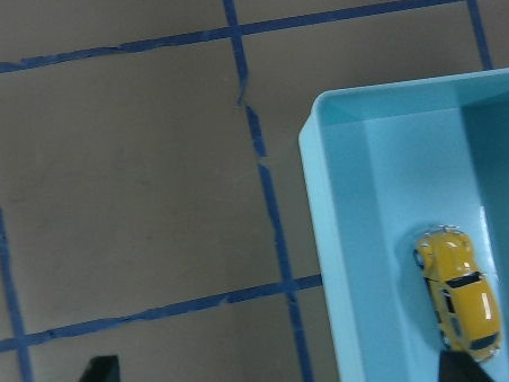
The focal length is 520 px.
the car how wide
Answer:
Roughly 5.0 cm.
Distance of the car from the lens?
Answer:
Roughly 43.6 cm.
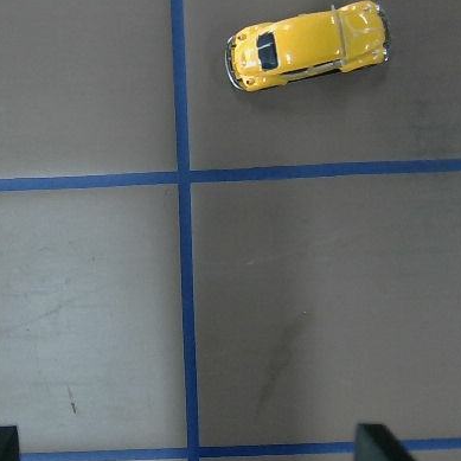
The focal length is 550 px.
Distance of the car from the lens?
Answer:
Roughly 40.3 cm.
